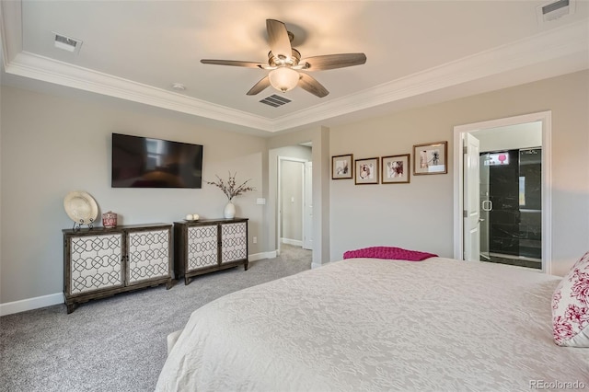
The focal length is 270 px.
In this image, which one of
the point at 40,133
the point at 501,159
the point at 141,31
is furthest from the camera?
the point at 501,159

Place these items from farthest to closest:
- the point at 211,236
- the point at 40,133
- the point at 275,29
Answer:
the point at 211,236 > the point at 40,133 > the point at 275,29

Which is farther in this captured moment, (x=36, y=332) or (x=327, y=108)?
(x=327, y=108)

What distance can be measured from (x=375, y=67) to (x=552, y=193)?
7.02ft

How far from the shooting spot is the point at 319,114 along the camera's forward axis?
4109 mm

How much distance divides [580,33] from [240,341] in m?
3.31

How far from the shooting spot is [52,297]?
10.3 feet

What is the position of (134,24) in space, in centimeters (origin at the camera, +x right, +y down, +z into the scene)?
(-127, -137, 212)

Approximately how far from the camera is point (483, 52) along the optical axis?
8.30 ft

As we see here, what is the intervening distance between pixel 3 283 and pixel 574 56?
5903mm

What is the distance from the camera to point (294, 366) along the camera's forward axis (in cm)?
90

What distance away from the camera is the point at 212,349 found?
1156mm

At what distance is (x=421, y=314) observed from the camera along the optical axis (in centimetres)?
122

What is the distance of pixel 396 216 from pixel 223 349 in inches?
125

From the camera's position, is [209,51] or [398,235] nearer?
[209,51]

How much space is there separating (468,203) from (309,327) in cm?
298

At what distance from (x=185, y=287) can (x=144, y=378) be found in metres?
1.89

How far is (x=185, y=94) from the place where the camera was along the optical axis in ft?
11.6

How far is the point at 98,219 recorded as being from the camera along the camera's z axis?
11.3 feet

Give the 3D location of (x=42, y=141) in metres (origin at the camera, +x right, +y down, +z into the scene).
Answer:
(-2.90, -0.63, 3.07)

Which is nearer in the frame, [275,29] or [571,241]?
[275,29]

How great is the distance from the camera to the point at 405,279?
172cm

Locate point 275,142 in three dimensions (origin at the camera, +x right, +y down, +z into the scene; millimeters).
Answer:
(-369, -1054, 5223)
